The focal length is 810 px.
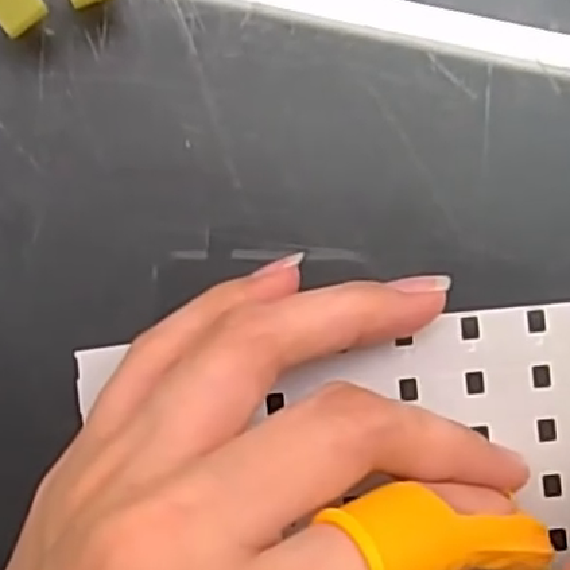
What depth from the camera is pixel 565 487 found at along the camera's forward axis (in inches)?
7.08

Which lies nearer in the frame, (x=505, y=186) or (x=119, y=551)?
(x=119, y=551)

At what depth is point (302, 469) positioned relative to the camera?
0.450 ft

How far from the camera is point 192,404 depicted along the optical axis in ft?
0.473

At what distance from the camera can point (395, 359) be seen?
0.177m

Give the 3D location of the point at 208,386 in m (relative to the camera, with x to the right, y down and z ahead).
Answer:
(-0.014, 0.018, 0.145)

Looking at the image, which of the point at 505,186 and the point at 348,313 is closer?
the point at 348,313

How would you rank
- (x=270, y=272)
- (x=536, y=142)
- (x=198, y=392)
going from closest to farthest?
(x=198, y=392) < (x=270, y=272) < (x=536, y=142)

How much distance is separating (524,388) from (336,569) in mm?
72

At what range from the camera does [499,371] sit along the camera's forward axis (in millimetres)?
179

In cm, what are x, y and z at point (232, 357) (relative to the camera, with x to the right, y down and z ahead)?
(-1.0, 1.3, 14.7)

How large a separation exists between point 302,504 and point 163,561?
2.7 cm

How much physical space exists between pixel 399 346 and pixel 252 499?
0.058 metres

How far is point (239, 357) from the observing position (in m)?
0.147

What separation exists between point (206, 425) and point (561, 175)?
765 mm

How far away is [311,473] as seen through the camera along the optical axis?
138mm

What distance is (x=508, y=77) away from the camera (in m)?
0.828

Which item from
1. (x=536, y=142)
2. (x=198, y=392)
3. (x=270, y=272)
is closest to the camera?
(x=198, y=392)

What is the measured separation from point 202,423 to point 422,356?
0.056 meters

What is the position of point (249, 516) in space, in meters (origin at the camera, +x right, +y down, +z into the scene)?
(-0.006, 0.038, 0.132)

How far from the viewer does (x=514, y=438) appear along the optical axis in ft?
0.587
